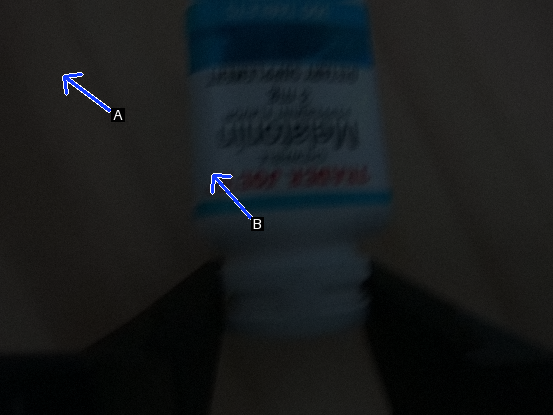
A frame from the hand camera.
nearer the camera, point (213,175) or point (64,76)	Point (213,175).
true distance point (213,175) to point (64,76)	8.3 cm.
